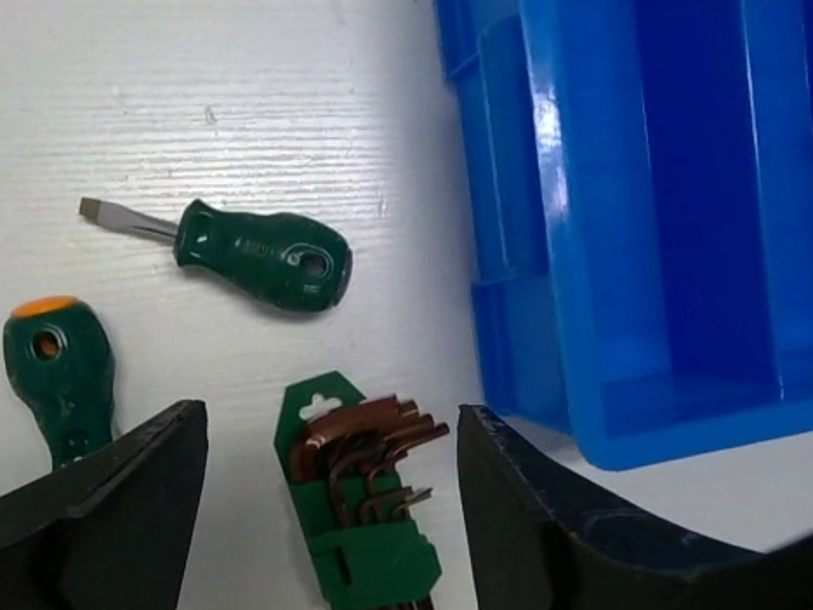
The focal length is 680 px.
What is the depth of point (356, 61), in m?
0.26
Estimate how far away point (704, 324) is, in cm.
26.8
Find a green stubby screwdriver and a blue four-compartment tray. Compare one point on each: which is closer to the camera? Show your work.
Green stubby screwdriver: pixel (59, 362), depth ≈ 21.7 cm
Blue four-compartment tray: pixel (688, 94), depth ≈ 25.8 cm
Compare the depths: 21.7 < 25.8
Closer: green stubby screwdriver
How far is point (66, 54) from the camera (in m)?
0.24
